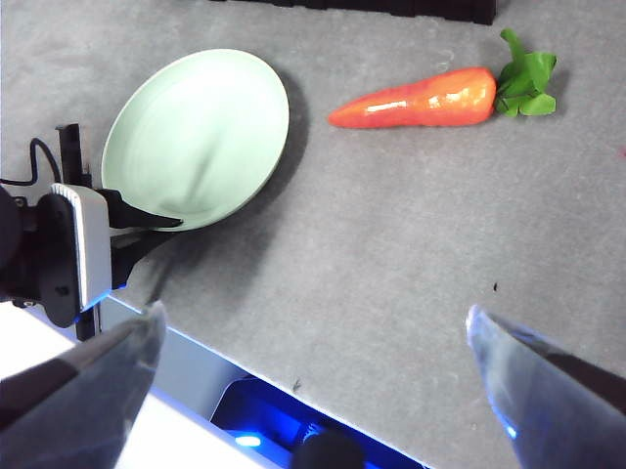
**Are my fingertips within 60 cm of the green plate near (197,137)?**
yes

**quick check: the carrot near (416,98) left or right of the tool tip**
right

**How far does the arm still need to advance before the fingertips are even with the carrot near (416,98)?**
24.9 cm

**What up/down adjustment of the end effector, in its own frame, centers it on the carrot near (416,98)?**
4.6 cm up

